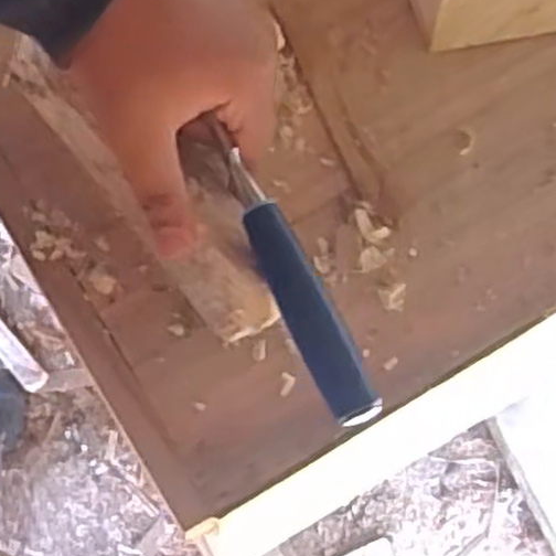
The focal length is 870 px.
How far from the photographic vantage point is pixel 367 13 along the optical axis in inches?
20.35

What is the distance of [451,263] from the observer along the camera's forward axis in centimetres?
46.4

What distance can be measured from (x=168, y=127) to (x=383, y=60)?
0.553 feet

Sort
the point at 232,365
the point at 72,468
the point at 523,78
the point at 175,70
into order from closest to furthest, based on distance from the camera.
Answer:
the point at 175,70 → the point at 232,365 → the point at 523,78 → the point at 72,468

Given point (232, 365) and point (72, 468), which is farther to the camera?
point (72, 468)

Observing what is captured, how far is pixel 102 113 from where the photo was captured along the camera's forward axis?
0.393 metres

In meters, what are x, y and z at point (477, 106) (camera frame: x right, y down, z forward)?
(0.111, -0.095, 0.498)

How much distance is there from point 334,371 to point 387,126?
162 mm

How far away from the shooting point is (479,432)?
1.357 m

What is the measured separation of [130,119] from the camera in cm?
38.8

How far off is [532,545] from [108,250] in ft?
3.423

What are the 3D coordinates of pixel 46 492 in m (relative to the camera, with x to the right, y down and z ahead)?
(-0.354, 0.329, 1.295)

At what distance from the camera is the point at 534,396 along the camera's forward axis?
4.485ft

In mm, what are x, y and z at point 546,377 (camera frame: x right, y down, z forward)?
(421, 158, 1373)

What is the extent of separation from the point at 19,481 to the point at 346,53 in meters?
1.009

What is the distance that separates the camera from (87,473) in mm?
1303

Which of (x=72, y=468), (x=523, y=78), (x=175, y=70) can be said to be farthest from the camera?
(x=72, y=468)

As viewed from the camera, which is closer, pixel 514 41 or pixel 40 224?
pixel 40 224

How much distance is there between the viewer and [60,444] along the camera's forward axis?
1.320 metres

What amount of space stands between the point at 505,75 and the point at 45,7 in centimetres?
26.4

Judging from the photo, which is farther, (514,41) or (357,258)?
(514,41)

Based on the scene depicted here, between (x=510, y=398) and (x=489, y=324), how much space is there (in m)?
0.912

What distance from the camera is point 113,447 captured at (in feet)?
4.325
